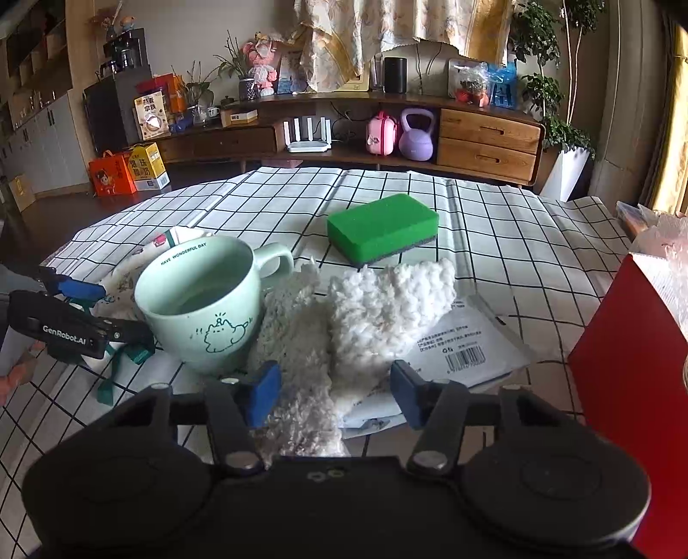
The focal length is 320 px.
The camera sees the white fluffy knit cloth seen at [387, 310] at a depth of 15.6 cm.
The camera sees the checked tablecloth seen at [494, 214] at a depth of 37.7 cm.
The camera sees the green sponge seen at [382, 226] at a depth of 30.1 cm.
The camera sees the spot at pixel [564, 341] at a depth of 21.6 cm.
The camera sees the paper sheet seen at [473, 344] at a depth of 16.3 cm.
